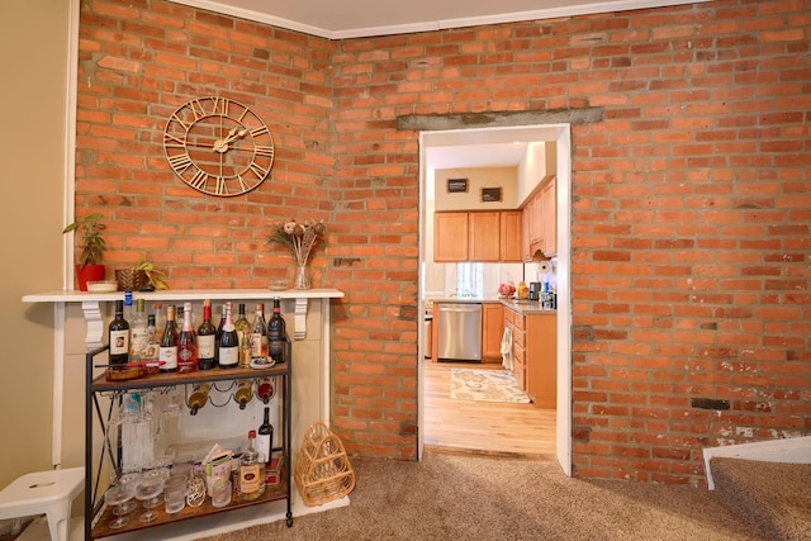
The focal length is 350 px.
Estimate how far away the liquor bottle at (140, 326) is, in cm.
162.9
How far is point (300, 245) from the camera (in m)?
2.074
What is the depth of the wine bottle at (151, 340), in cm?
161.7
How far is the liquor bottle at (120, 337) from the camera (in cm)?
158.3
